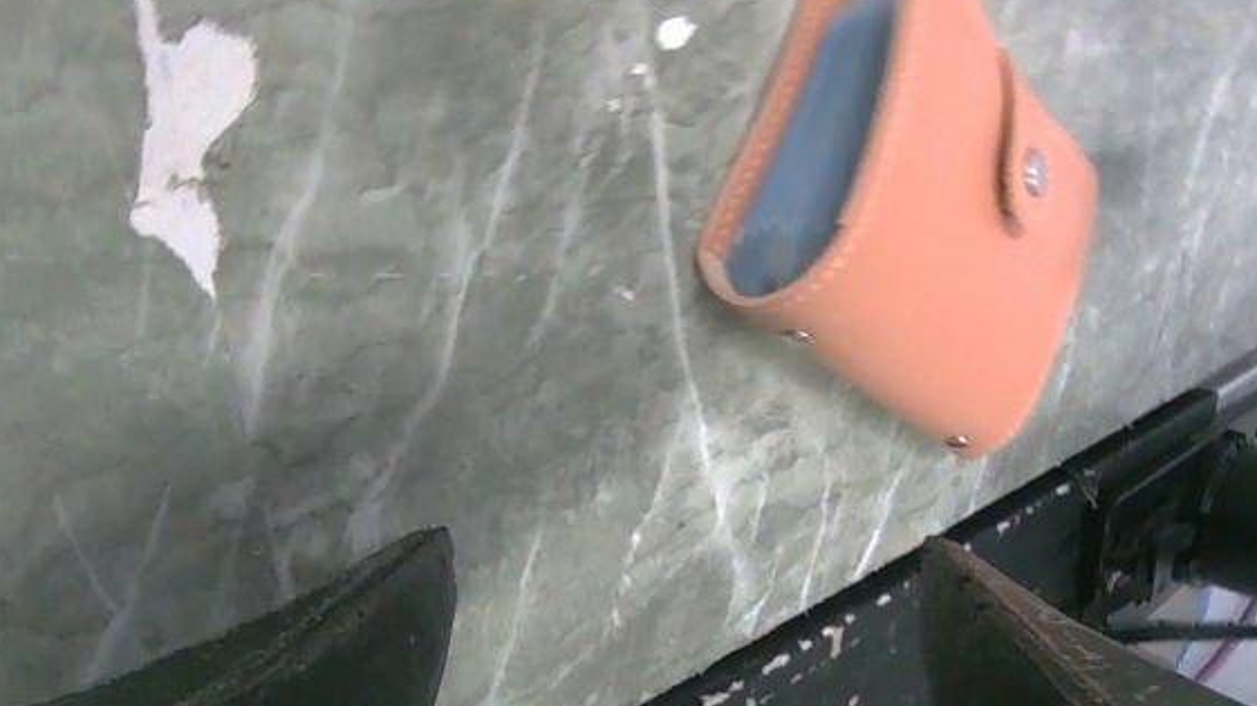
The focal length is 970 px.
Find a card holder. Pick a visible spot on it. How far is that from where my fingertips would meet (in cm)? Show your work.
Where the fingertips would meet: at (683, 554), depth ≈ 14.9 cm
Card holder: at (901, 227), depth ≈ 17.6 cm
Ahead = object depth - fingertip depth = 17.6 - 14.9 = 2.7 cm
Right of the fingertips ≈ 3.8 cm
Down from the fingertips ≈ -5.6 cm
Distance = √(ahead² + right² + down²) = √(2.7² + 3.8² + (-5.6)²) = 7.3 cm
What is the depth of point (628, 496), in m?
0.191
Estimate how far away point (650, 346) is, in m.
0.184
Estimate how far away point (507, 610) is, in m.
0.177
